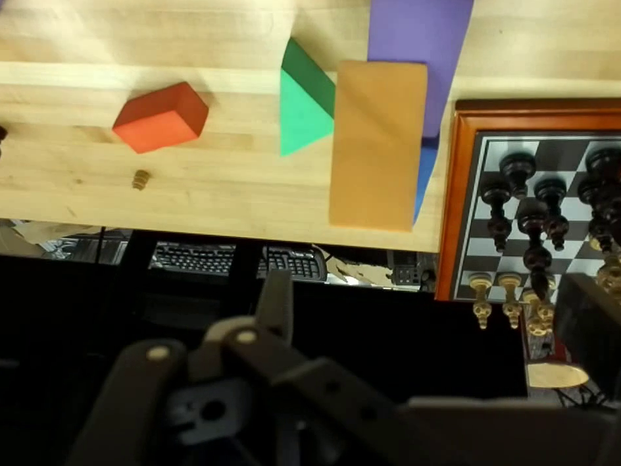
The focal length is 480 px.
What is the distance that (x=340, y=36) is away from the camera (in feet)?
1.192

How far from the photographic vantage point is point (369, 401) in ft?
0.279

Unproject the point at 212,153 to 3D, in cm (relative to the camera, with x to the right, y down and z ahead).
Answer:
(-10.1, -8.3, 50.9)

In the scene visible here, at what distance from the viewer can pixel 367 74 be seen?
7.80 inches

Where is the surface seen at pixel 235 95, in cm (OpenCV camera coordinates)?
(-6.6, -12.2, 43.3)

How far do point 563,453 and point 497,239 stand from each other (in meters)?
0.399

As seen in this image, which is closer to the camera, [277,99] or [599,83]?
[599,83]

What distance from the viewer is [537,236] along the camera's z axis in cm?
47.1

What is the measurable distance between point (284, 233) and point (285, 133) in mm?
239

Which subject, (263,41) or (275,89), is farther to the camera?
(275,89)

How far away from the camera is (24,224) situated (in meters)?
2.456

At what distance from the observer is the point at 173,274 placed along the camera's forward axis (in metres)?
1.209

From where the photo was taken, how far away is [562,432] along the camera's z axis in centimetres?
8.5

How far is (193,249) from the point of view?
1.221 m

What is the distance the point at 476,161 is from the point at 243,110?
0.216m

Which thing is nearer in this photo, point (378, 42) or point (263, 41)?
point (378, 42)

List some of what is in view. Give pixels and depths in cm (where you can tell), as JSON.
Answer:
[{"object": "orange block", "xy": [377, 145], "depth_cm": 20.6}, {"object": "blue block", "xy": [424, 179]}, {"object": "chessboard", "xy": [605, 108], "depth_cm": 36.5}]

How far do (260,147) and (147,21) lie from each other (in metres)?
0.153
